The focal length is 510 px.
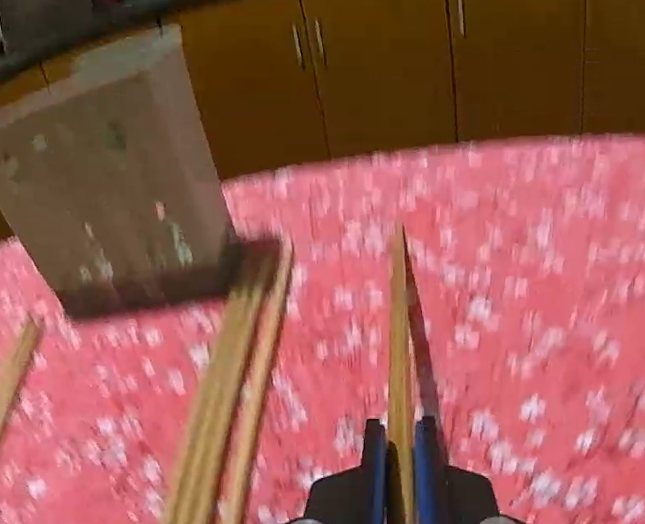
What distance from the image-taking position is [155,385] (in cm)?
24.7

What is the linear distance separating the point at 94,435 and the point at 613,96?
164.6 centimetres

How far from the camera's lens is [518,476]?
167mm

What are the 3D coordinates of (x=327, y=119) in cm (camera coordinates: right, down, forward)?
(0.6, -40.8, 140.6)

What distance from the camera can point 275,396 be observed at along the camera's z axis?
0.743 ft

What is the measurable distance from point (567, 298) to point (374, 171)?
188 millimetres

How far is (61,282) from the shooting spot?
29.7 centimetres

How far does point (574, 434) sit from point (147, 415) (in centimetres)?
19.7

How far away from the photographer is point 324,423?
20.9cm

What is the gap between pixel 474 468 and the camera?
17.5cm

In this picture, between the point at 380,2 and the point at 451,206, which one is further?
the point at 380,2

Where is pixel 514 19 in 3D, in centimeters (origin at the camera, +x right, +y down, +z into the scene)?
(50.7, -69.6, 122.5)

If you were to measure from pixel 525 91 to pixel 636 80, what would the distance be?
399mm

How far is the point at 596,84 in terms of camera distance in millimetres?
1332

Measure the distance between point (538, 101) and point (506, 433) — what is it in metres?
1.44

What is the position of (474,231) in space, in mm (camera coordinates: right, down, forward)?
(92, -19, 297)

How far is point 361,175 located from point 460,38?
3.602 ft

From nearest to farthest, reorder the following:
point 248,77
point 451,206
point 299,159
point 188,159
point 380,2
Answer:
point 188,159 < point 451,206 < point 380,2 < point 248,77 < point 299,159

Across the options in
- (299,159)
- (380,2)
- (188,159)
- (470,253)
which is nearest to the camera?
(188,159)

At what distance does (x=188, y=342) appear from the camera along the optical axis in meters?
0.27

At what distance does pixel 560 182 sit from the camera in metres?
0.33

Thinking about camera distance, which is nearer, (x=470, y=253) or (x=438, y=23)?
(x=470, y=253)

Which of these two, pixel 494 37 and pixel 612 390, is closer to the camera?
pixel 612 390
